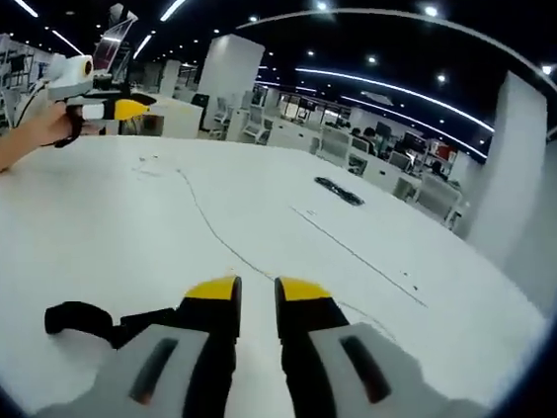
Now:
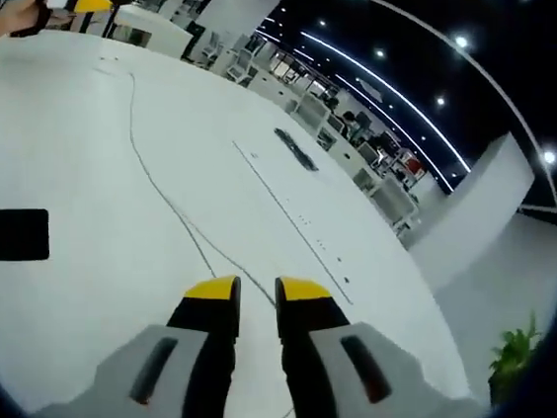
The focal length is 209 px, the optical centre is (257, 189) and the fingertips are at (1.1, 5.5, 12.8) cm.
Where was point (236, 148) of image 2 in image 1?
[294, 211]
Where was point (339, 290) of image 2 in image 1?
[410, 297]
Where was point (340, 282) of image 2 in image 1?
[410, 290]
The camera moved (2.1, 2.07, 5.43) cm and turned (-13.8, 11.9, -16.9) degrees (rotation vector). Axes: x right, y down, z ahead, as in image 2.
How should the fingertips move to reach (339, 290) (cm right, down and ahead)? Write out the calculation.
Match in image 1: (410, 297)
Lens distortion: too large to triangulate
Estimated depth ≈ 23.0 cm
Right of the camera ≈ 10.4 cm
Down from the camera ≈ 12.8 cm
Offset = (right, down, depth) − fingertips = (10.4, 12.8, 23.0) − (1.1, 5.5, 12.8) = (9.3, 7.3, 10.2) cm
If I closed now, would that point be between the fingertips? no
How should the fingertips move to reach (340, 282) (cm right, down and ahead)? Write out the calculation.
Match in image 1: (410, 290)
Lens distortion: too large to triangulate
Estimated depth ≈ 24.1 cm
Right of the camera ≈ 10.9 cm
Down from the camera ≈ 12.2 cm
Offset = (right, down, depth) − fingertips = (10.9, 12.2, 24.1) − (1.1, 5.5, 12.8) = (9.8, 6.7, 11.3) cm
If I closed now, would that point be between the fingertips? no
